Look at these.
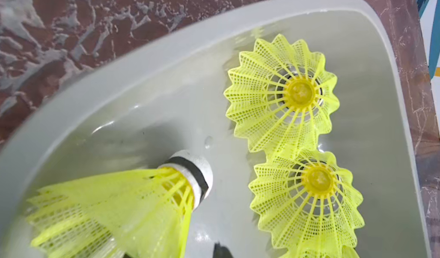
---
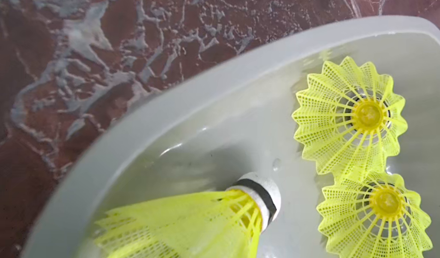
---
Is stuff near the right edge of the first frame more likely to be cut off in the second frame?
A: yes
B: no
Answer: A: yes
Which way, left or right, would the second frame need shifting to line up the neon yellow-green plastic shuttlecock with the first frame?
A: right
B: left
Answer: B: left
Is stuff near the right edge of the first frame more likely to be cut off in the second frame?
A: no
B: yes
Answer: B: yes
